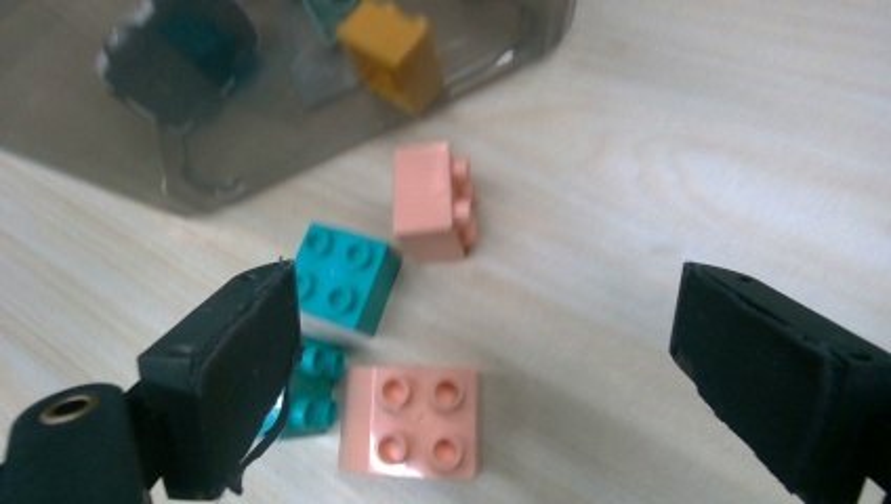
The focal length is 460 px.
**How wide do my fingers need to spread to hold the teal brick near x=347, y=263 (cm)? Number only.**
3.5

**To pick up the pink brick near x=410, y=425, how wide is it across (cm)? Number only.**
4.2

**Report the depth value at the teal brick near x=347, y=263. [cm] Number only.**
15.5

